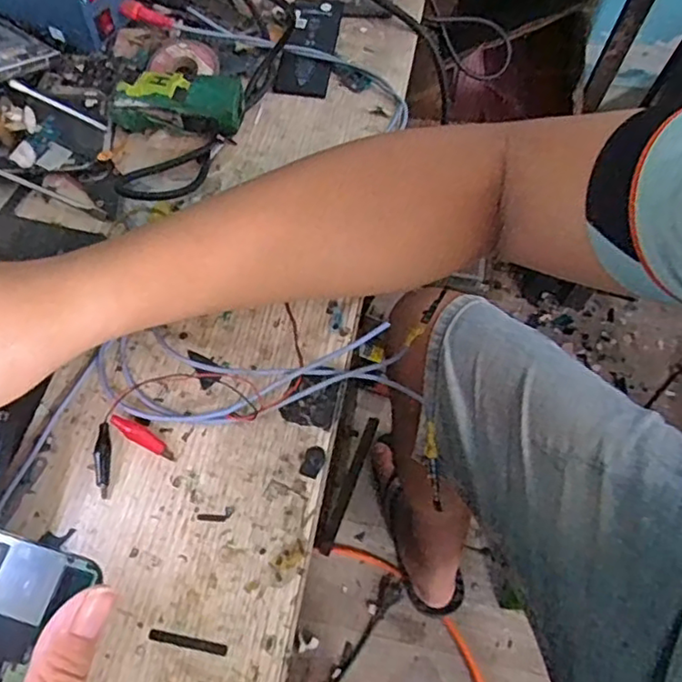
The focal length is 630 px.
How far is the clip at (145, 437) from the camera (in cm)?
33.3
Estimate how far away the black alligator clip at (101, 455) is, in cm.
32.8
